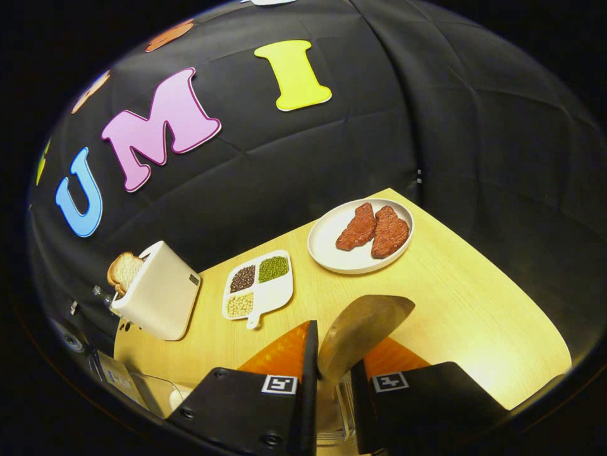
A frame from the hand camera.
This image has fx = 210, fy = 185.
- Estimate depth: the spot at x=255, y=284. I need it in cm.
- 36.8 cm
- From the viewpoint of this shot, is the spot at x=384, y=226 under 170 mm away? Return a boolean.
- false
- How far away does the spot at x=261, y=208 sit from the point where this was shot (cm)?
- 58.4 cm
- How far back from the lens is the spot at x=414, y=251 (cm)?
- 29.1 cm
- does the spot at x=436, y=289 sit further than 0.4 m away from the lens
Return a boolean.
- false
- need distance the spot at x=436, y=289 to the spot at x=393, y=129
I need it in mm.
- 605 mm
